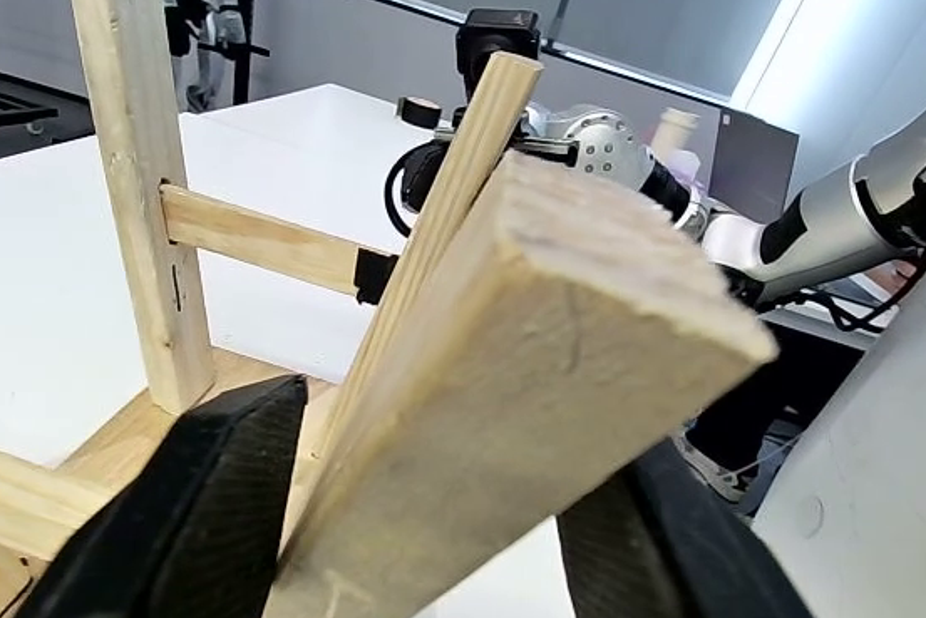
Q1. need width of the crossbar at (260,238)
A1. Maybe 2.8 cm.

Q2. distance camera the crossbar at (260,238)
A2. It's 25.7 cm away.

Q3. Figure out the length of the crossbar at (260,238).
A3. 9.8 cm, roughly.

